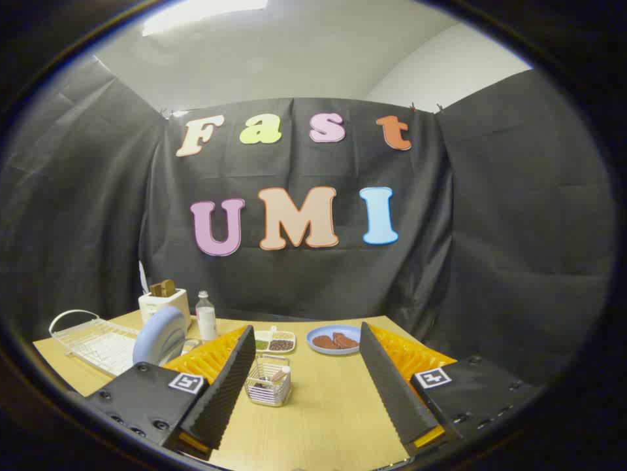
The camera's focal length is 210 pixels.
Could you estimate how far the spot at pixel (330,383) is from the camera?
36.5 centimeters

Please estimate how far the spot at pixel (381,137) lies from the spot at pixel (330,383).
122.9 centimeters

i need the depth for the spot at pixel (199,123)
103.4 centimeters

From where the camera stands, is the spot at pixel (322,331) or the spot at pixel (249,281) closer?
the spot at pixel (322,331)

